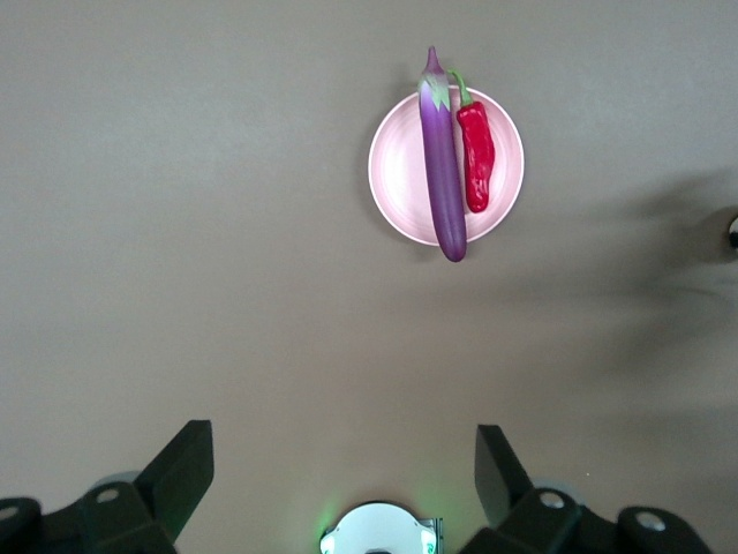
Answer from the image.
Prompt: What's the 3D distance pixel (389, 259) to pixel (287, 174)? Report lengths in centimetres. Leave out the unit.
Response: 18

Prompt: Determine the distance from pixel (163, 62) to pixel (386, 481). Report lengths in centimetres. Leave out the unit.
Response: 67

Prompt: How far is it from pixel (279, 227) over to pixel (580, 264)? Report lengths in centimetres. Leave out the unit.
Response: 42

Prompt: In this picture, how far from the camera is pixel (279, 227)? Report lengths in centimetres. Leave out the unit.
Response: 61

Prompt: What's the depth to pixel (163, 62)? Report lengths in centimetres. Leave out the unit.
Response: 55

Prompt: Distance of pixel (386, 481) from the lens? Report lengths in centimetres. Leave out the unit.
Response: 71

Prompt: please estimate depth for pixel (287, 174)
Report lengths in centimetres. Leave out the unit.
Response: 59

